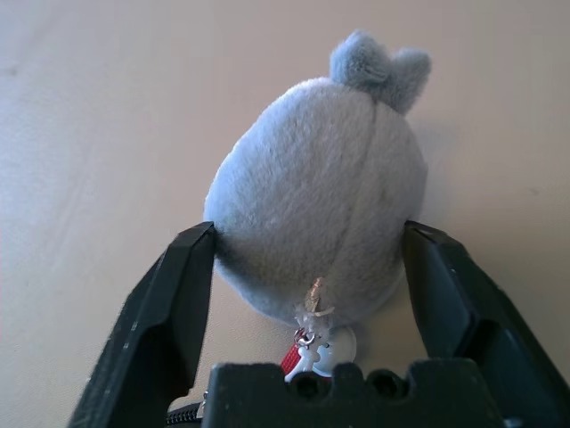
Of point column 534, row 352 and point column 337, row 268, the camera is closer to point column 534, row 352.
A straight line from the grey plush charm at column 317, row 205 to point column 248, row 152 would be 0.029 metres long.
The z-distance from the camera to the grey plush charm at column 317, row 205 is 0.108 metres.
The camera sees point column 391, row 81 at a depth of 0.115 metres.
